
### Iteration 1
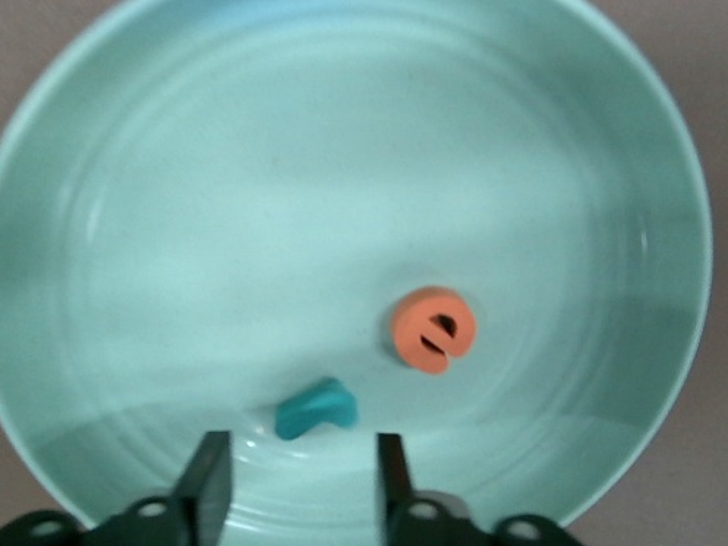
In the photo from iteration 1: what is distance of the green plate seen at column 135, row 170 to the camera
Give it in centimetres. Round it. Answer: 15 centimeters
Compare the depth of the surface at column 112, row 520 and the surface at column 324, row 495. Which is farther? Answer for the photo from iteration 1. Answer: the surface at column 324, row 495

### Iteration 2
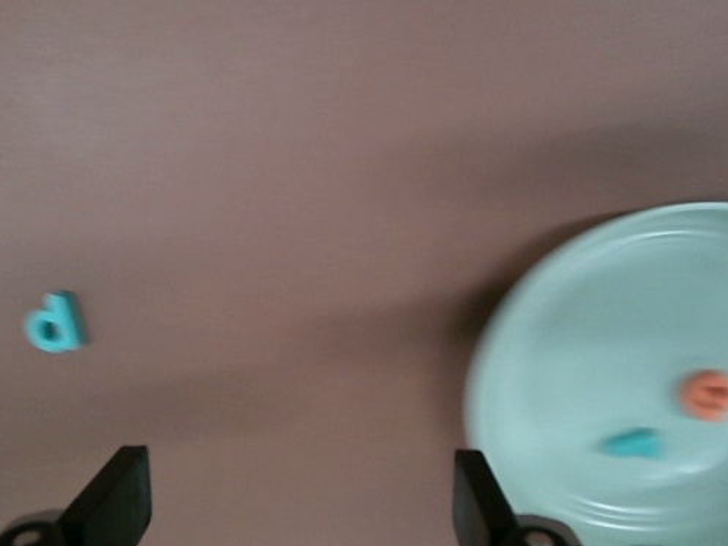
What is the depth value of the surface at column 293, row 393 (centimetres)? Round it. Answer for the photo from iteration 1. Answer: 18 centimeters

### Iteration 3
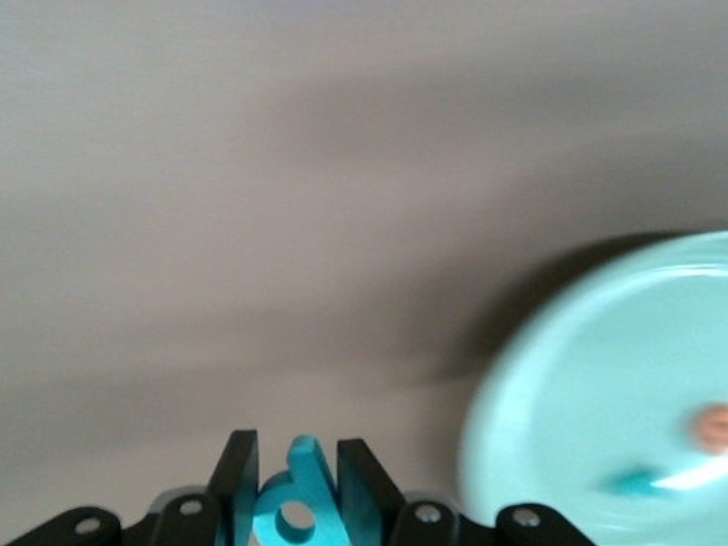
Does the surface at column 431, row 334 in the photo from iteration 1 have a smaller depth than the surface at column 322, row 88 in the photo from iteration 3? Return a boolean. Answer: true
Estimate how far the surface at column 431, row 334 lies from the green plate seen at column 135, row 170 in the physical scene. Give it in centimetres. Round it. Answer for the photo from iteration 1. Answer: 10 centimeters
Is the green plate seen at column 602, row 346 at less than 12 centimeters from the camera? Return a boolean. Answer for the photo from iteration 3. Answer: false
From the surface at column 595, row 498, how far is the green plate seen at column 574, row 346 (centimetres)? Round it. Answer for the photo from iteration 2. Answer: 9 centimeters
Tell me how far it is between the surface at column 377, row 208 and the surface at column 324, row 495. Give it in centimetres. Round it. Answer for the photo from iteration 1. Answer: 10 centimeters
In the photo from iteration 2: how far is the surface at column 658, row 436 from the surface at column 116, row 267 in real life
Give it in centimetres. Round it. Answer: 30 centimeters
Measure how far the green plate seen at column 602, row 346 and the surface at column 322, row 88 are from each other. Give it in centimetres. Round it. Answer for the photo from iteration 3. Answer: 16 centimeters
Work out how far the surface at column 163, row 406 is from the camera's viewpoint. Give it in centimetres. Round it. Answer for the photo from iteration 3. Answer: 26 centimeters
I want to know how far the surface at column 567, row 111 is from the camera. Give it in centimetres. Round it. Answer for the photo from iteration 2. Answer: 27 centimeters
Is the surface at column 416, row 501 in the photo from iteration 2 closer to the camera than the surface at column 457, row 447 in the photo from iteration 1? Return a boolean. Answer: false
